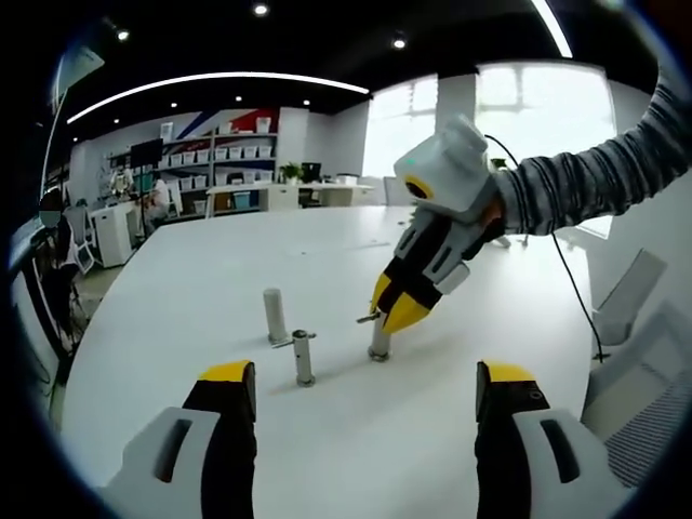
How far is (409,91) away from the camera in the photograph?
308.3 cm

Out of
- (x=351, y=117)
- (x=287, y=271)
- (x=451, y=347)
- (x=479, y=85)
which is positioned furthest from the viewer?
(x=351, y=117)

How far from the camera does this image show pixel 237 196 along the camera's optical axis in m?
3.997

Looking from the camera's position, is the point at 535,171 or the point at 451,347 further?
the point at 451,347

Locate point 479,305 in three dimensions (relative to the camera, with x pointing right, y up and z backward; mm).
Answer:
(208, -71, -359)

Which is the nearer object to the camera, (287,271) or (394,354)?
(394,354)

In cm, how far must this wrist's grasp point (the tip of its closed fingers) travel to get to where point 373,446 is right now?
9.0

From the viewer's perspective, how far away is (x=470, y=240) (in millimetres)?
174

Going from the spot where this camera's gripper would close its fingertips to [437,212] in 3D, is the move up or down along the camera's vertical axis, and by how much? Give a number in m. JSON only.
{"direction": "up", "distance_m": 0.109}

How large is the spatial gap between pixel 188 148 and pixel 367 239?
17.110 feet

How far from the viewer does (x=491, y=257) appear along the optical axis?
62.7 cm

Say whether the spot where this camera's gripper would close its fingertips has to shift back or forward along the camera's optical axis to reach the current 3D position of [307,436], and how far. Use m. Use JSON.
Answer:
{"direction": "forward", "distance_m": 0.029}

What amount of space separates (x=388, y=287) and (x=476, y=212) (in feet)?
0.356

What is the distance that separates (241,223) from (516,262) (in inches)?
37.86

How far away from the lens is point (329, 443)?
14.0 cm

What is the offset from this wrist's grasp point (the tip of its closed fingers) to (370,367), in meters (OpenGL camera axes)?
(0.007, -0.050, -0.111)

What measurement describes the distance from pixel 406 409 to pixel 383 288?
0.400ft

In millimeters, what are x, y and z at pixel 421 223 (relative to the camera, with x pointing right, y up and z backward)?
(61, 42, -223)

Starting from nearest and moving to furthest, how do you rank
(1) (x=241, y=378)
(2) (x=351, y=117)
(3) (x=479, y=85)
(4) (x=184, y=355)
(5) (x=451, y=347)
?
(1) (x=241, y=378) → (4) (x=184, y=355) → (5) (x=451, y=347) → (3) (x=479, y=85) → (2) (x=351, y=117)

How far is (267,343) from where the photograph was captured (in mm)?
243

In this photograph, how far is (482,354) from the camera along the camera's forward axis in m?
0.247

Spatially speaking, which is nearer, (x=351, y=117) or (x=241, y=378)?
(x=241, y=378)

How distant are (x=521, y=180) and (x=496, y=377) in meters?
0.181

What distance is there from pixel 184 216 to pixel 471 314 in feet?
15.797

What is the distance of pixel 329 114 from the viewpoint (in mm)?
5003

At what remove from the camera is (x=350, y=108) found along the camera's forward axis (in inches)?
177.09

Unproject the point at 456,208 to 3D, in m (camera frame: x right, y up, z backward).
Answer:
(0.074, 0.044, -0.163)
